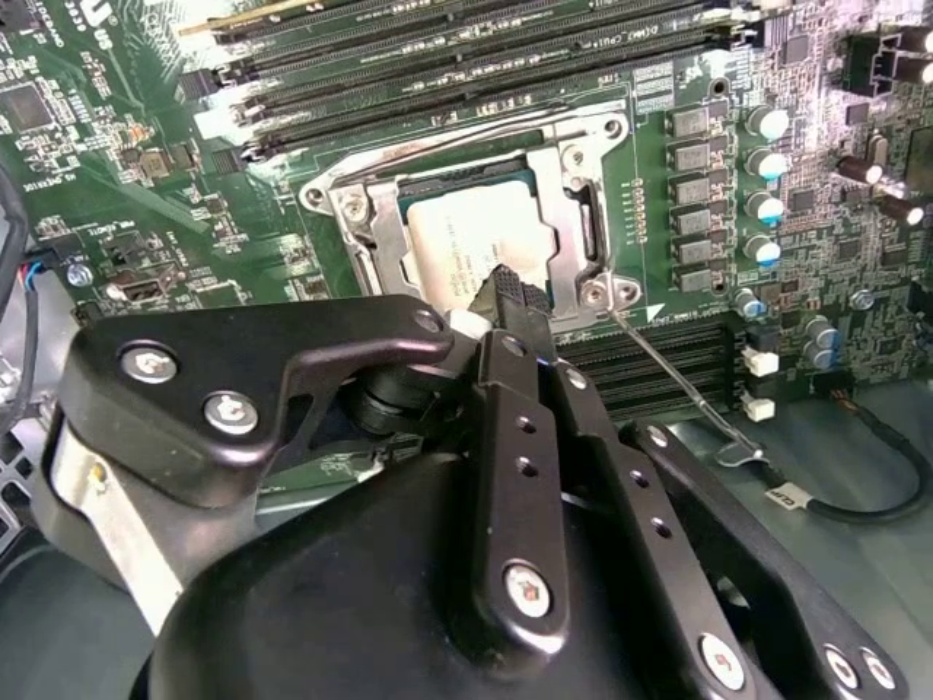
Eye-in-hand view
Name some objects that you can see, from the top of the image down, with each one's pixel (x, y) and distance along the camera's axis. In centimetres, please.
1. black memory slot: [271, 64], 16.0 cm
2. black memory slot: [569, 73], 16.3 cm
3. black memory slot: [319, 99], 16.5 cm
4. silver cylindrical capacitor: [770, 123], 16.5 cm
5. silver cylindrical capacitor: [764, 164], 17.1 cm
6. silver cylindrical capacitor: [868, 172], 16.9 cm
7. green computer motherboard: [767, 183], 18.1 cm
8. metal cpu socket bracket: [363, 191], 17.6 cm
9. silver cylindrical capacitor: [766, 207], 17.7 cm
10. silver cylindrical capacitor: [906, 212], 17.7 cm
11. silver cylindrical capacitor: [761, 250], 18.5 cm
12. black cable: [31, 299], 17.1 cm
13. silver cylindrical capacitor: [745, 302], 19.6 cm
14. silver cylindrical capacitor: [820, 330], 20.3 cm
15. silver cylindrical capacitor: [821, 359], 20.7 cm

